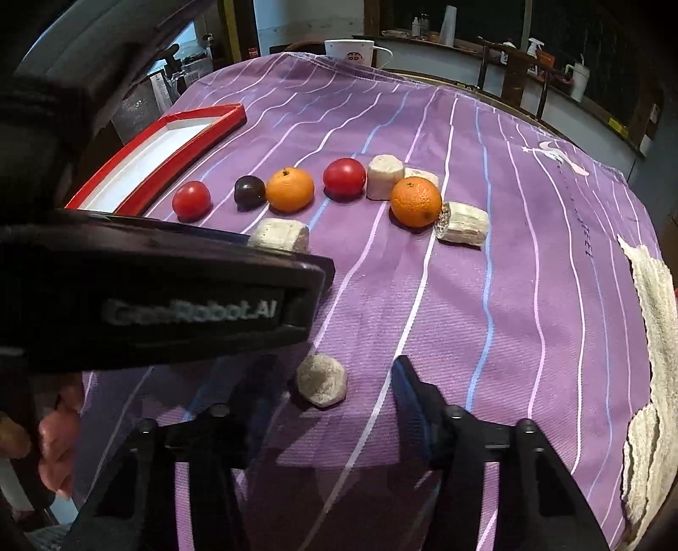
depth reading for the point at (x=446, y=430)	6.9 cm.
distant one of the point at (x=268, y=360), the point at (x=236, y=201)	The point at (x=236, y=201).
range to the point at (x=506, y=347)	12.1 cm.
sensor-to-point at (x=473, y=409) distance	10.6 cm.
